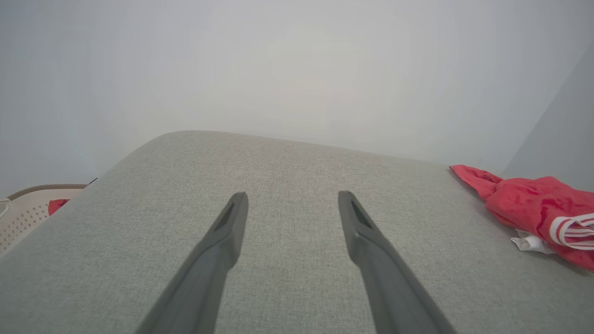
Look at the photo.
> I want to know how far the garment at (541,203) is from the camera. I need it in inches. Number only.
11.0
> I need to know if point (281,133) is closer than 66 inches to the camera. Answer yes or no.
yes
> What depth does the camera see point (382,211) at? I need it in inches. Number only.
12.1
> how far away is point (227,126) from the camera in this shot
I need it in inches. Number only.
26.4
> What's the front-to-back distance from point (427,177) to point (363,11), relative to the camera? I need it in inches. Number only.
4.2
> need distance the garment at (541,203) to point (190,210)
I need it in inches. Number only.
17.7
